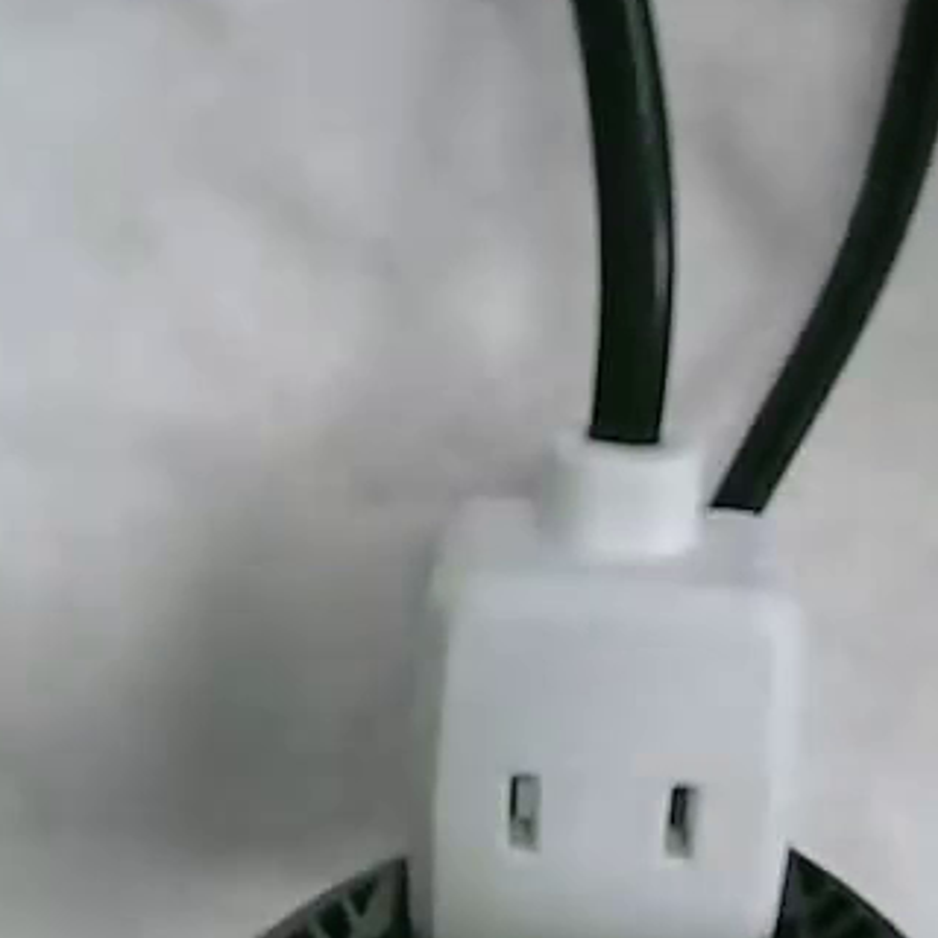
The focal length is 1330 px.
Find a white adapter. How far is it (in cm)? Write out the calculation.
Position in the image: (611, 652)
Endpoints: (423, 755), (792, 775)
Size in the image = sqrt((792 - 423)**2 + (775 - 755)**2) = 370 px
Real size ~ 2.8 cm
Distance = focal length * real size / size in the image = 1330 * 2.8 / 370 = 10.1 cm
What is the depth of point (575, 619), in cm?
9.9
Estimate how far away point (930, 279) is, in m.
0.106
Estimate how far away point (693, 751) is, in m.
0.101
